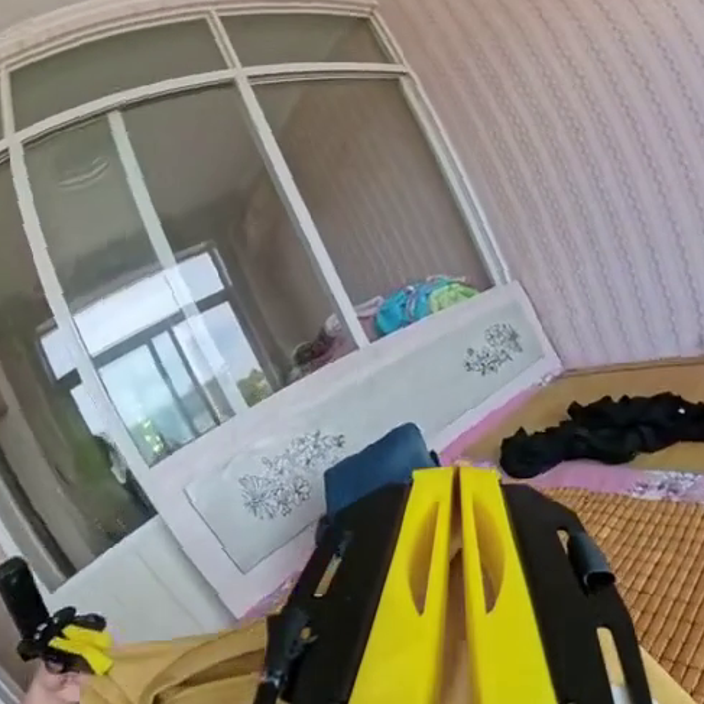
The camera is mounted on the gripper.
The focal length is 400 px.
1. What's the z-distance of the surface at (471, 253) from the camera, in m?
2.09 metres
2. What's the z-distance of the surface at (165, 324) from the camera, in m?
1.49 metres
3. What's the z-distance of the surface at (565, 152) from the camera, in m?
1.58 metres
